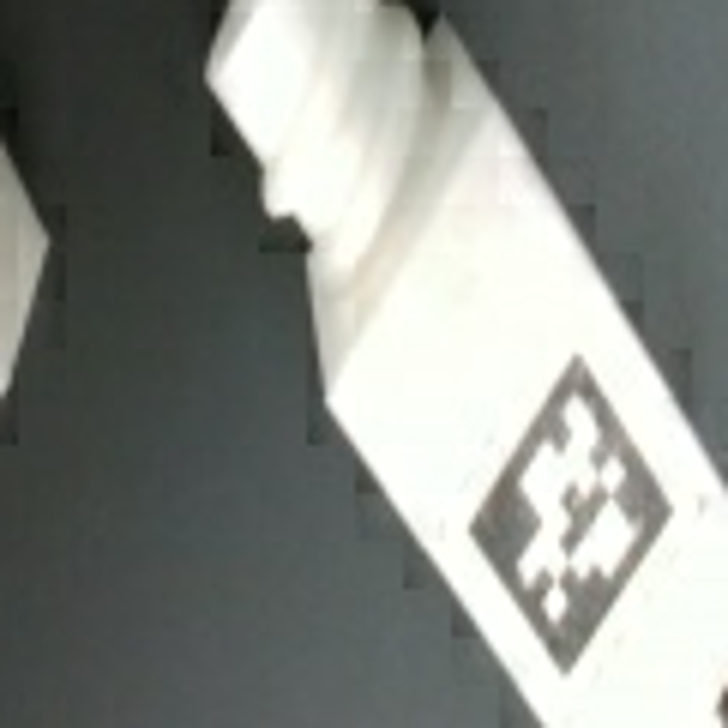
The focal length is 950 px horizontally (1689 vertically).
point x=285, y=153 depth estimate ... 12.2 cm
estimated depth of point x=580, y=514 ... 13.1 cm
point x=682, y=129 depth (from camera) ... 15.6 cm
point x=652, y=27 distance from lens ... 15.2 cm
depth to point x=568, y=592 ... 13.4 cm
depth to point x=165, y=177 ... 14.6 cm
